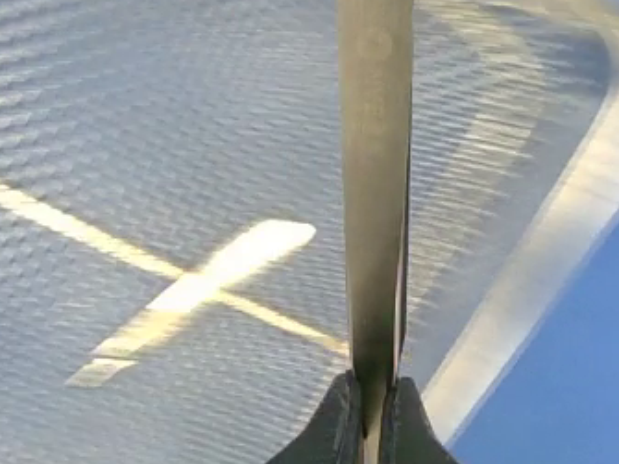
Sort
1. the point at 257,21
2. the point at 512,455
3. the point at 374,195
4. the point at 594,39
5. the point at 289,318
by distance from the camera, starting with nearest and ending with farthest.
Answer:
1. the point at 374,195
2. the point at 594,39
3. the point at 257,21
4. the point at 289,318
5. the point at 512,455

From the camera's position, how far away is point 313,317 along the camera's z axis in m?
0.346

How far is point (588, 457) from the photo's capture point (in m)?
0.396

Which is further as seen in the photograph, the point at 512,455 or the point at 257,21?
the point at 512,455

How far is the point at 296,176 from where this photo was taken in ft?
1.063

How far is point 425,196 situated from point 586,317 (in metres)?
0.115

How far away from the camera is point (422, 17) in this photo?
308 millimetres

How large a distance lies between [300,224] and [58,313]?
0.366ft

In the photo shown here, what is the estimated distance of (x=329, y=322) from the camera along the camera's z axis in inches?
13.68

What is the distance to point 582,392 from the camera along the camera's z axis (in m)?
0.381

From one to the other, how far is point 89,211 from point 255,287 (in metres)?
0.077

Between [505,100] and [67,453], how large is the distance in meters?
0.261

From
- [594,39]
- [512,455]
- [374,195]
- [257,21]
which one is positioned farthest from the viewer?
[512,455]

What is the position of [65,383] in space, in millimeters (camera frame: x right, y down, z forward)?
(-110, 69, 340)

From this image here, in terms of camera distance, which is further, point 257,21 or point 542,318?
point 542,318

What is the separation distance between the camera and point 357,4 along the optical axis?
9.7 cm

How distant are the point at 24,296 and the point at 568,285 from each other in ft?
0.835

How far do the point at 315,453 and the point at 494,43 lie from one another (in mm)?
257

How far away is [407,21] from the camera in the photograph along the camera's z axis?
0.098 m

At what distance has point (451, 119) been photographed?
32.3cm

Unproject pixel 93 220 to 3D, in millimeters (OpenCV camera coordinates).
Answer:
(-89, -4, 319)

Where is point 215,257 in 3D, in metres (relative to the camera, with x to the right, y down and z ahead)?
(-0.041, 0.012, 0.330)

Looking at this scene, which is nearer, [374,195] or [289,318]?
[374,195]
